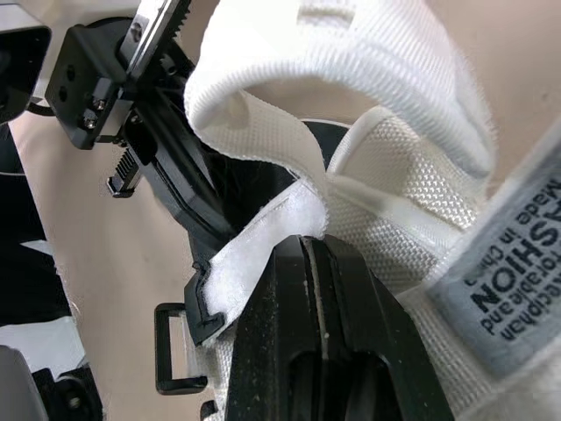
I need to know: is the grey label at (516, 255) over 12cm from the camera?
1. Yes
2. No
2.
How far from the camera would you say pixel (543, 335) is?
1. 3.4cm
2. 1.9cm
3. 11.5cm
4. 6.3cm
4.
Camera-to-pixel (237, 121) range?
1. 5.1cm
2. 7.6cm
2.
Are the camera and pixel (454, 357) separated by more than 3cm?
1. Yes
2. No
1.
Depth of pixel (248, 322) from the viewer?
1. 2.3cm
2. 3.9cm
3. 6.4cm
3.
What distance is pixel (266, 145) from the camera at?
1. 4.6cm
2. 8.0cm
2.
Pixel (280, 271) is how far from the grey label at (516, 255)?
1. 4.6cm
2. 2.2cm
1.
Estimate the distance between the camera and pixel (461, 387).
1. 13.1cm
2. 6.6cm
3. 18.4cm
4. 9.3cm
2.
